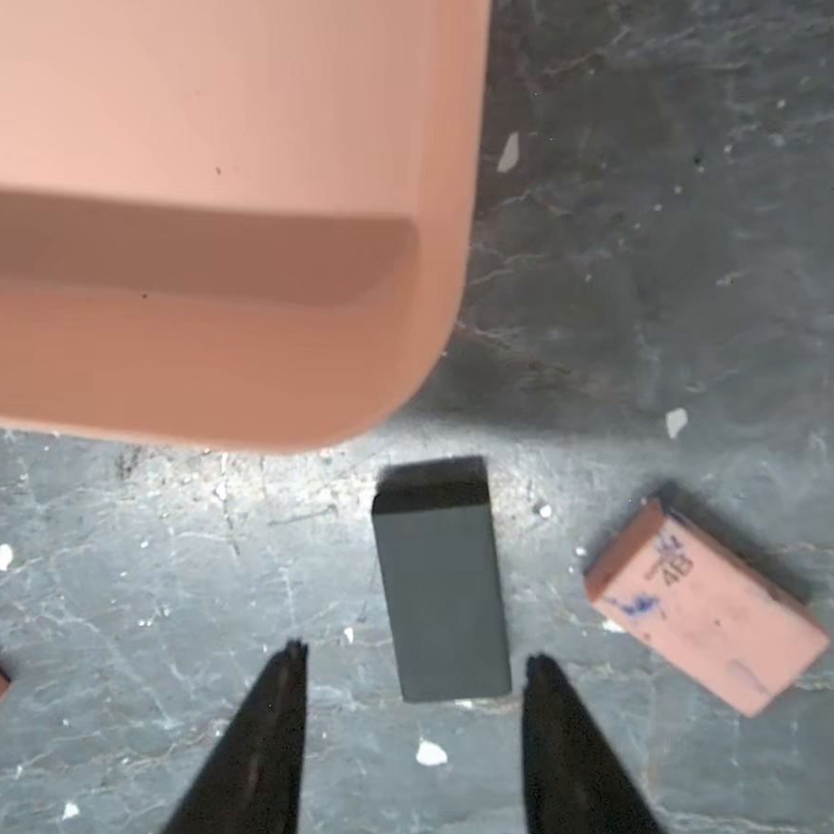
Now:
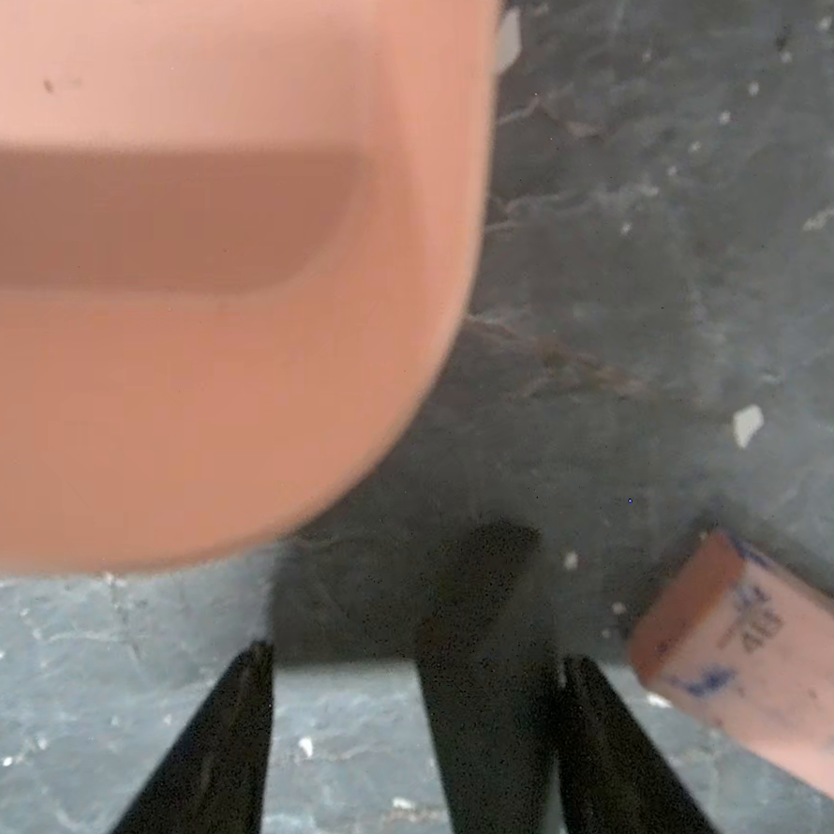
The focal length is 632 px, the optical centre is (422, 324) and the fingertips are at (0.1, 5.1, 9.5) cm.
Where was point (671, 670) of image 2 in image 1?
[611, 593]
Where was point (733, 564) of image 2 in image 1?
[658, 519]
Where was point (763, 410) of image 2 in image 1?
[687, 412]
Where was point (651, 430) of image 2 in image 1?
[606, 420]
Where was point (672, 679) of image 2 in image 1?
[612, 600]
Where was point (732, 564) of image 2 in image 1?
[657, 519]
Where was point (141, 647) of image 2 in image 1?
[240, 547]
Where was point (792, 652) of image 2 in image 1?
[700, 588]
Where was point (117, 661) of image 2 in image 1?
[223, 556]
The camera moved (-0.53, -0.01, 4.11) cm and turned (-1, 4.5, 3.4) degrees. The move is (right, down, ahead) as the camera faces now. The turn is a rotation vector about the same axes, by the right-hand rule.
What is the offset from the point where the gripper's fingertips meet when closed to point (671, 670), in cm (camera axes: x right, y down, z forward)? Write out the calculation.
Same point in image 1: (611, 593)
Lens distortion: small
With the camera's turn undone = (611, 593) rotated by (1, -4.5, -3.4) degrees = (572, 565)
Shift in y = 565 - 670 = -105 px
Pixels from centre = 565 - 324 = 241 px
Depth = (focal length * move down - pixels from centre * move ahead) / shift = (632 * (-0.01) - 241 * 4.11) / (-105) = (-6.32 - 990.51) / (-105) = -996.83 / (-105) = 9.5 cm
Right of the camera ≈ 3.8 cm
Down from the camera ≈ 4.9 cm
Offset = (right, down, depth) - fingertips = (3.8, 4.9, 9.5) - (0.1, 5.1, 9.5) = (3.7, -0.2, 0.0) cm
Between the fingers? maybe
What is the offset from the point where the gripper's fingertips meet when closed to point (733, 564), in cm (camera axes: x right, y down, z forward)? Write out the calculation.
Same point in image 1: (658, 519)
Lens distortion: small
With the camera's turn undone = (658, 519) rotated by (1, -4.5, -3.4) degrees = (612, 490)
Shift in x = 612 - 733 = -121 px
Pixels from centre = 612 - 422 = 190 px
Depth = (focal length * move right - pixels from centre * move ahead) / shift = (632 * (-0.53) - 190 * 4.11) / (-121) = (-334.96 - 780.9) / (-121) = -1115.86 / (-121) = 9.2 cm
Right of the camera ≈ 4.6 cm
Down from the camera ≈ 3.3 cm
Offset = (right, down, depth) - fingertips = (4.6, 3.3, 9.2) - (0.1, 5.1, 9.5) = (4.5, -1.8, -0.3) cm
Between the fingers? maybe
